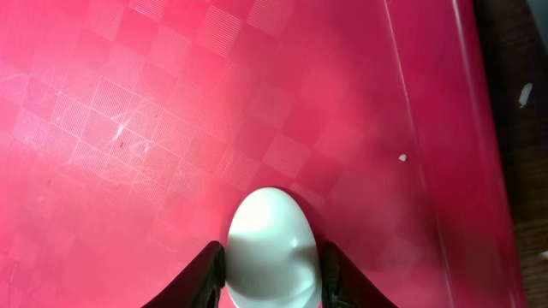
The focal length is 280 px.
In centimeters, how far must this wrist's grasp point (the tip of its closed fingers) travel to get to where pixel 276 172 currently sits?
2.8

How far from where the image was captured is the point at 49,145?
10.6cm

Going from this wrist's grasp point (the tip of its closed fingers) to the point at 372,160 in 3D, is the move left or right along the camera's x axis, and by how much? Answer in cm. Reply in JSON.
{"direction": "right", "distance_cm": 3.3}

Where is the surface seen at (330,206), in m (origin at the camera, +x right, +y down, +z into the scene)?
(0.020, 0.018, 0.095)

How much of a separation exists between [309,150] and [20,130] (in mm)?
111

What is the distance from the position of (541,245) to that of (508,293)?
2.5 cm

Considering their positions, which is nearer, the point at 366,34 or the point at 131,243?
the point at 366,34

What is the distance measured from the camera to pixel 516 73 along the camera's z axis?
0.08 meters

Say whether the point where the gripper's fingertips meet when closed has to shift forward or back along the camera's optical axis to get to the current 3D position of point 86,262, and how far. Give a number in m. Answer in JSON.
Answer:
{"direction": "forward", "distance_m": 0.019}

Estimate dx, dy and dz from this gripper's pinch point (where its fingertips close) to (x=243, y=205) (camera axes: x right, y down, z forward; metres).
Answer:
(-0.009, -0.017, 0.001)

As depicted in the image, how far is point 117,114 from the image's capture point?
0.328ft

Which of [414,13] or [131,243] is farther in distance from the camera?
[131,243]

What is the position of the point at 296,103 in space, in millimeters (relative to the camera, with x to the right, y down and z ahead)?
(8, -16, 91)

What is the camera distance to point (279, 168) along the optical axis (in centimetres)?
9.5

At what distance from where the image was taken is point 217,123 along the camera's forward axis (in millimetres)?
96

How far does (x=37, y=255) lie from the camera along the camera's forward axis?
116 millimetres

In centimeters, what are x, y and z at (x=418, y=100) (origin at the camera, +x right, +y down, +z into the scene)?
(4.5, -1.6, 8.4)

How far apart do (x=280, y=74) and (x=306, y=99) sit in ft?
0.04

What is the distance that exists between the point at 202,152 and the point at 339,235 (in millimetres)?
56

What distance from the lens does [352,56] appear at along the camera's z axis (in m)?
0.09

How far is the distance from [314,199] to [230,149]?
34 mm

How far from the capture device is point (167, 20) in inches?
3.60

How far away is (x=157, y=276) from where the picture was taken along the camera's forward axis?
11.0cm

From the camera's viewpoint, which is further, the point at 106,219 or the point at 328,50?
the point at 106,219

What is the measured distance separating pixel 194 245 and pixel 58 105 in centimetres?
7.3
